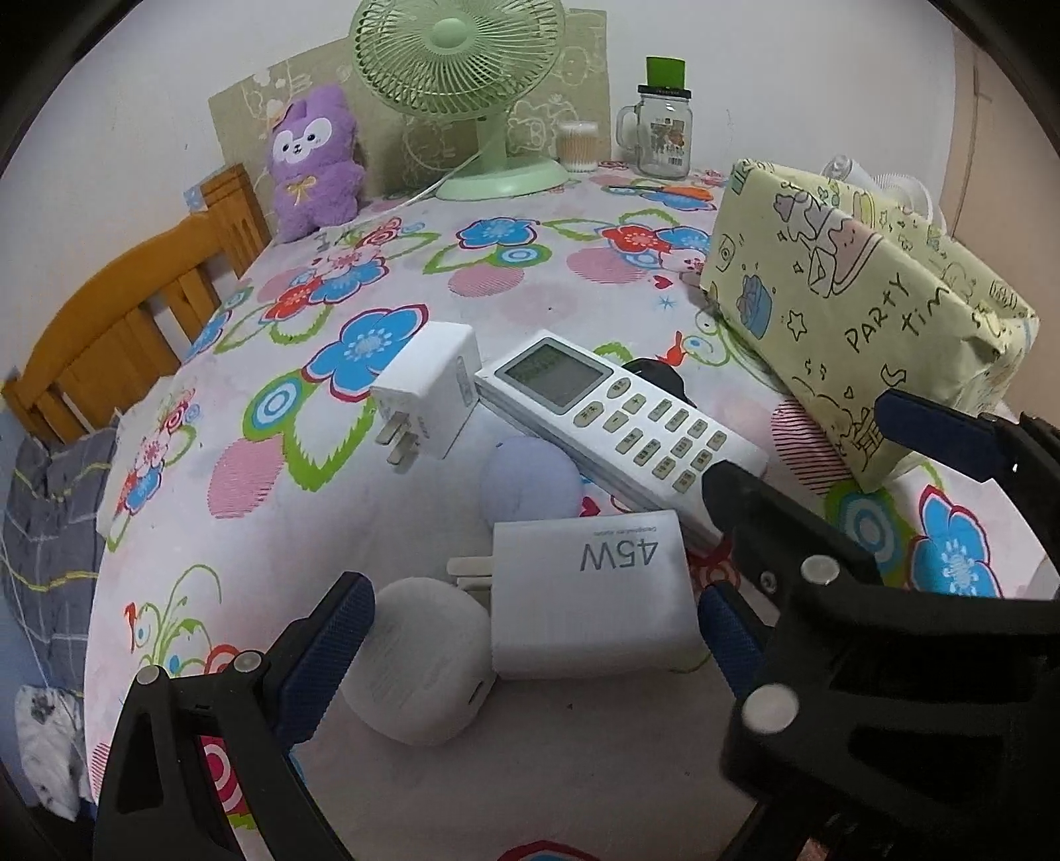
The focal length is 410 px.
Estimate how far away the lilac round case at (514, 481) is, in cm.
15.0
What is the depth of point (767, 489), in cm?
7.8
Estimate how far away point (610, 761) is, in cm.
9.6
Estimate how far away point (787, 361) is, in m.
0.167
